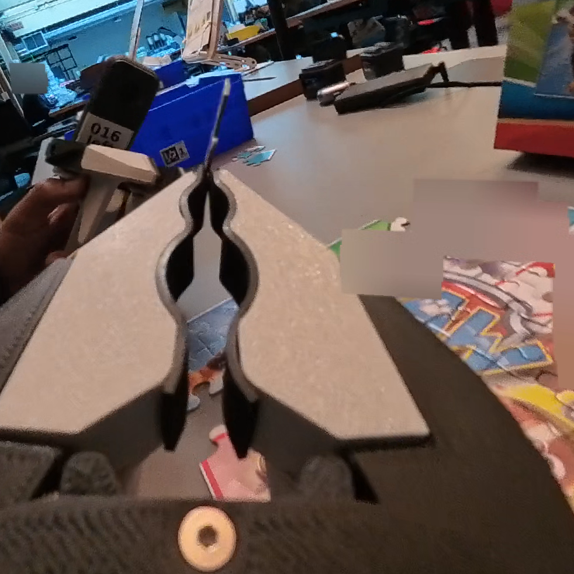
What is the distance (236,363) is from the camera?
0.252 ft

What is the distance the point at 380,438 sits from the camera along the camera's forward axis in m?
0.071

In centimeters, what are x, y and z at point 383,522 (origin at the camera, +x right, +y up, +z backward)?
(0.9, -2.5, -5.8)

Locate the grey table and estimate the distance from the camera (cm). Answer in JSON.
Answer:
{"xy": [377, 156], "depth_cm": 49.0}

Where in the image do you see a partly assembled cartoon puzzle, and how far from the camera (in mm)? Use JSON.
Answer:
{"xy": [499, 350], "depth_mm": 237}

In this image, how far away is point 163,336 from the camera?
0.078 meters

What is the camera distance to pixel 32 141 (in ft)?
12.050

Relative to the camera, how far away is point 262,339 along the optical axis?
3.16 inches

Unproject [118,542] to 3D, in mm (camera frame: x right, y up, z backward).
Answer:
(-18, -26, -52)

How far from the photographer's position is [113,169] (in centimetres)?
23.5

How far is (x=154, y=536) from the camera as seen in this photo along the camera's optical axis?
0.053 metres

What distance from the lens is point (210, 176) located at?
12.8 cm
